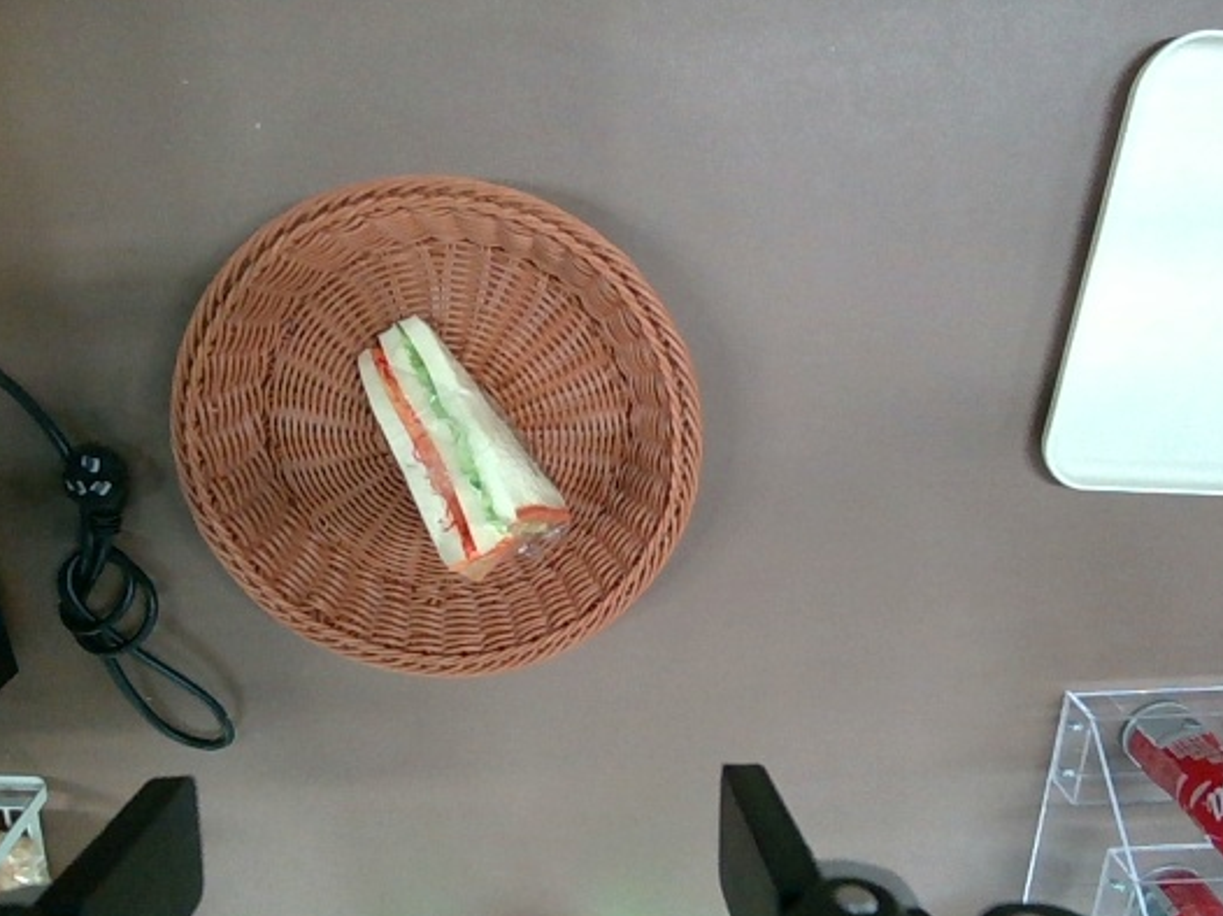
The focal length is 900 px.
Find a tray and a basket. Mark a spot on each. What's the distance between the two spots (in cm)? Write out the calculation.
Tray: at (1210, 280), depth ≈ 53.6 cm
Basket: at (280, 468), depth ≈ 54.9 cm
Offset across the image ≈ 57.1 cm
Depth offset = 54.9 − 53.6 = 1.3 cm
Distance = √(offset across the image² + depth offset²) = √(57.1² + 1.3²) = 57.1 cm
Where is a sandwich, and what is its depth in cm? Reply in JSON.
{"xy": [456, 447], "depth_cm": 46.0}
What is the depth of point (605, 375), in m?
0.530
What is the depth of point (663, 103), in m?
0.493
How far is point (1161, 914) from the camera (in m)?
0.584
